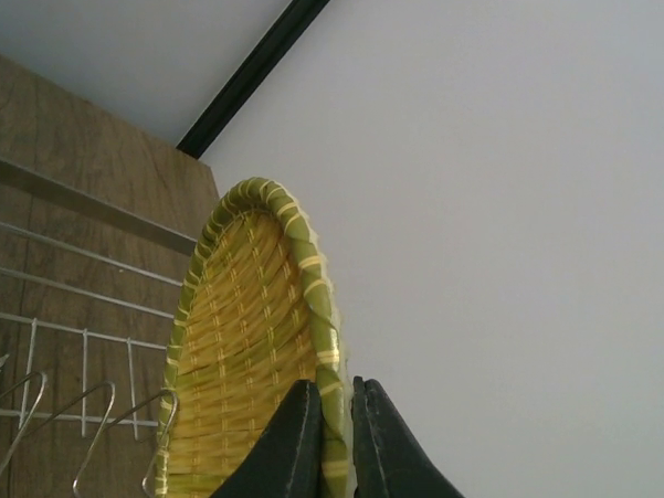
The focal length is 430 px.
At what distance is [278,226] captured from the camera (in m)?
0.153

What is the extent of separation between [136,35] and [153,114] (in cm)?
11.3

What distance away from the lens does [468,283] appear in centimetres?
33.1

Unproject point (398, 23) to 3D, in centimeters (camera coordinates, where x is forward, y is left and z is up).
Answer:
(47.6, -7.4, 25.0)

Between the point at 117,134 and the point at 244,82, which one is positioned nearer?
the point at 117,134

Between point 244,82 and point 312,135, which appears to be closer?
point 312,135

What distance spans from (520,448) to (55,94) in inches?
22.66

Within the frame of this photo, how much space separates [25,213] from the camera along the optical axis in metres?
0.343

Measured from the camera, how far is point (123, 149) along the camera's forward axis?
1.688ft

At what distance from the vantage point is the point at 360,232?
418 mm

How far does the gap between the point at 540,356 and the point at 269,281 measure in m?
0.210

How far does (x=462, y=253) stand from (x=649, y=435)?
162mm

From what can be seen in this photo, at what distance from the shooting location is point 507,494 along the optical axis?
269 millimetres

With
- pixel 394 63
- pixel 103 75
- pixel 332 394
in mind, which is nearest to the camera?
pixel 332 394

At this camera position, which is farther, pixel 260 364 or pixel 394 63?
pixel 394 63

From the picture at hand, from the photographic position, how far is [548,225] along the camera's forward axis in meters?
0.305

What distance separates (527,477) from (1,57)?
62.2 centimetres

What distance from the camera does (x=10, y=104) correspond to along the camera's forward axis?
419 mm

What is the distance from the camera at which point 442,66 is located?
416mm

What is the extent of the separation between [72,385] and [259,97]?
471 millimetres

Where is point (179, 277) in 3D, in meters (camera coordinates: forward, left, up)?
(0.429, 0.153, -0.029)

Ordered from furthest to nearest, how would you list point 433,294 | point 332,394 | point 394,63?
point 394,63 → point 433,294 → point 332,394

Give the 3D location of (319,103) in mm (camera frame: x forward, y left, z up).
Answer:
(526, 15, 178)
